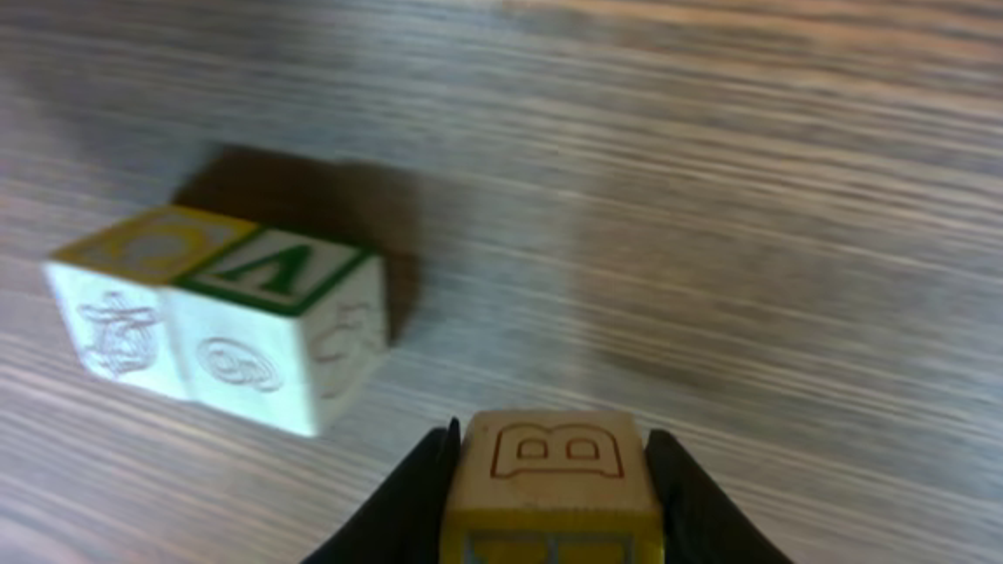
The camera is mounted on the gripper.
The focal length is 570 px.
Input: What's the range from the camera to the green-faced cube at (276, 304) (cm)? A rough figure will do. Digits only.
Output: 10
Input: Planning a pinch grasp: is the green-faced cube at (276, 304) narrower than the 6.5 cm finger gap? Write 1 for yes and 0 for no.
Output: 1
